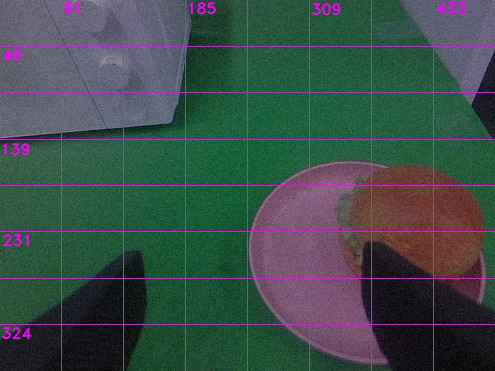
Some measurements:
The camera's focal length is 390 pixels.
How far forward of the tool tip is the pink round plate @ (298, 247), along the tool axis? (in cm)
~23.7 centimeters
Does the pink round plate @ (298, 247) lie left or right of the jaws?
right
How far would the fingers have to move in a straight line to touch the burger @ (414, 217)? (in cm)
~20.8 centimeters
